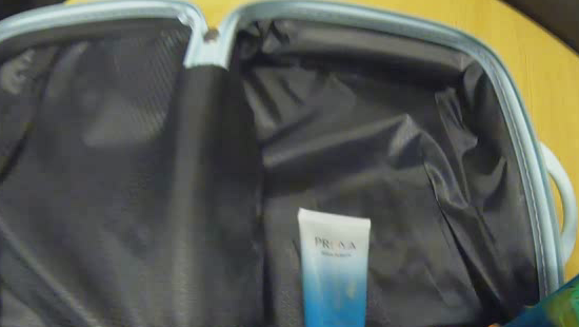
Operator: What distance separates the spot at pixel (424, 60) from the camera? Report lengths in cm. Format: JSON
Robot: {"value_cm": 25.3}
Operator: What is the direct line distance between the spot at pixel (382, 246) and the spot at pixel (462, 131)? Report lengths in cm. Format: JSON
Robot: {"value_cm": 13.6}
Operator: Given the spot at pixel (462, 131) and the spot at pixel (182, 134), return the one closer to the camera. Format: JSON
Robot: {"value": "spot at pixel (182, 134)"}
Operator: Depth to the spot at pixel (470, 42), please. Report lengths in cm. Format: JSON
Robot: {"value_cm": 24.1}
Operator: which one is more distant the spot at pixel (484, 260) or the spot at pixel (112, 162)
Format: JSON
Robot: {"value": "spot at pixel (484, 260)"}
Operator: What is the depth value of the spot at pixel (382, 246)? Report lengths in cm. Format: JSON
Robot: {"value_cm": 21.4}
